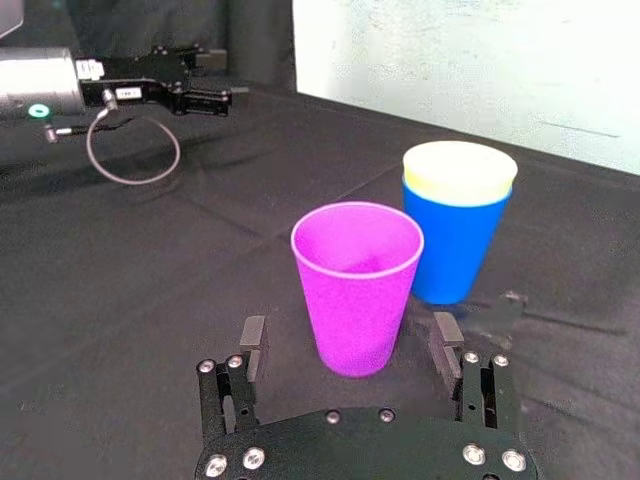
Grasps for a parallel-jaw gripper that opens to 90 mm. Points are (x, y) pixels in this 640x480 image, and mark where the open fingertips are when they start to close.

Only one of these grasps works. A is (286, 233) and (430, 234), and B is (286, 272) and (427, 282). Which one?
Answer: B

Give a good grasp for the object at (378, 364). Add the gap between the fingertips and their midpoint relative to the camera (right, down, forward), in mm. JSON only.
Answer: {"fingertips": [[275, 278], [437, 284]], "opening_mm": 85, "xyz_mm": [16, 19, 206]}

